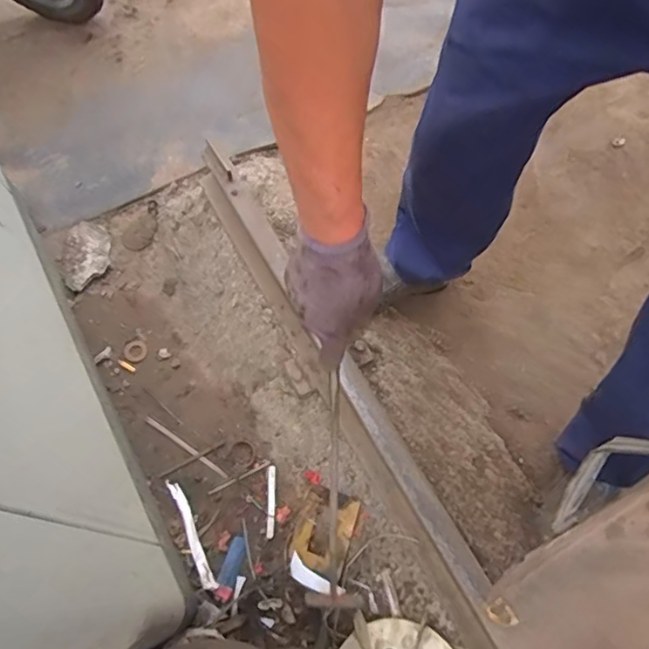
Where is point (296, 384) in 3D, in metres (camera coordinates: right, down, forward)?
(-0.049, 0.103, 0.948)

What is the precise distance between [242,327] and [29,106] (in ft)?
2.54

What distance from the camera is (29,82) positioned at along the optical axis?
1332 mm

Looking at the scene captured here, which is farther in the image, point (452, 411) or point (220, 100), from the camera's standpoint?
point (220, 100)

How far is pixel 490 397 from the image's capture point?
105.8cm

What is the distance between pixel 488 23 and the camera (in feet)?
1.87

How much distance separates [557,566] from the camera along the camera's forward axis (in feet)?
2.16

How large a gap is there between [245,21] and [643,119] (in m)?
0.94

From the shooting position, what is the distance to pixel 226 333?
107.2 centimetres

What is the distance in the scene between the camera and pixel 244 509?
3.115ft

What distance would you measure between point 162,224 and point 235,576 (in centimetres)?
70.4

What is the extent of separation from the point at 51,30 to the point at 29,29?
0.210ft

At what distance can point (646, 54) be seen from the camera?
1.695 ft

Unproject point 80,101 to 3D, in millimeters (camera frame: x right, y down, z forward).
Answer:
(-576, -524, 1324)

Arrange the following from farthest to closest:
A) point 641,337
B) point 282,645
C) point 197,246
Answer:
point 197,246
point 282,645
point 641,337

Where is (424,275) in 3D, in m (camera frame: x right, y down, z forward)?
(0.167, -0.081, 0.958)

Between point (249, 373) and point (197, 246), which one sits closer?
point (249, 373)

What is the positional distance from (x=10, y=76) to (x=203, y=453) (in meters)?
1.05

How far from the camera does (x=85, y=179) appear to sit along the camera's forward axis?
1224 millimetres

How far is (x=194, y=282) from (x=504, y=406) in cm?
64.3

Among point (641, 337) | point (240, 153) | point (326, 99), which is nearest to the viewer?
point (326, 99)

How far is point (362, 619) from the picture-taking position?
81.8 cm

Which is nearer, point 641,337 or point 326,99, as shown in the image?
point 326,99
